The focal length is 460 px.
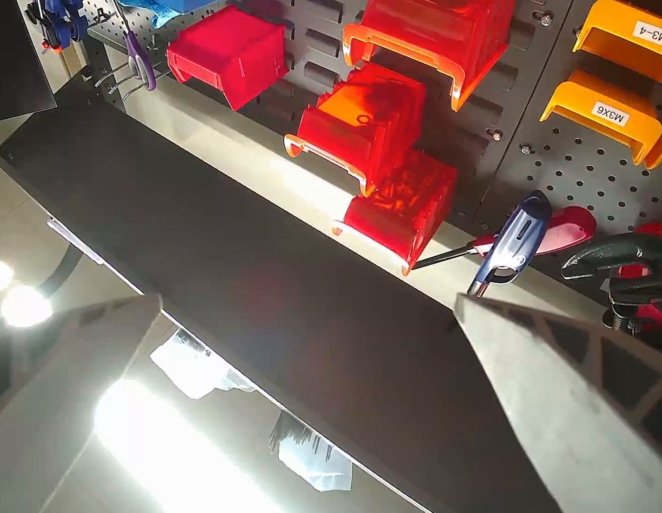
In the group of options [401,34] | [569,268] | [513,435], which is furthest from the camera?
[513,435]

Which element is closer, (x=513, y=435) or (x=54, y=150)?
(x=513, y=435)

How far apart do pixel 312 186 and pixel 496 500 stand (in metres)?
0.656

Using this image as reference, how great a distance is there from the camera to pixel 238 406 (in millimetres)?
1950

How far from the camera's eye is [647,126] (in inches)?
13.25

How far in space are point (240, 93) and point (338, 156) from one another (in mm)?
195

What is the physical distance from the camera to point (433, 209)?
0.551 metres

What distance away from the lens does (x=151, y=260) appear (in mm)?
806

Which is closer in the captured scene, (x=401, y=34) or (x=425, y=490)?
(x=401, y=34)

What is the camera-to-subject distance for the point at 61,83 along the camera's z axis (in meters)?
1.068

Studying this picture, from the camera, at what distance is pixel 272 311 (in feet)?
2.550

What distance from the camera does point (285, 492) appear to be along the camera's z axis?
5.900ft

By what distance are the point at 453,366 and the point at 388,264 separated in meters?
0.218

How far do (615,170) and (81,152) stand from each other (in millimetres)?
990

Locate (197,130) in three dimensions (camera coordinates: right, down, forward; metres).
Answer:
(-0.343, -0.317, 1.124)

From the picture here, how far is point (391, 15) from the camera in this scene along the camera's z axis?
32.1 cm

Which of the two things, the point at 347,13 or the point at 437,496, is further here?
the point at 437,496

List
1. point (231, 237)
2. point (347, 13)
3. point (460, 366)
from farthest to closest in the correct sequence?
point (231, 237) > point (460, 366) > point (347, 13)

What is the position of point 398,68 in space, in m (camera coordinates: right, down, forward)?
(0.085, -0.221, 0.518)

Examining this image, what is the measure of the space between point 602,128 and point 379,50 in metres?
0.259

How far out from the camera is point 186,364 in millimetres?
750

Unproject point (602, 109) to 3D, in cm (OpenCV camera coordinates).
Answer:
(22.5, -11.5, 34.9)

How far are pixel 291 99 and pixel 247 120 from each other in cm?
31.3
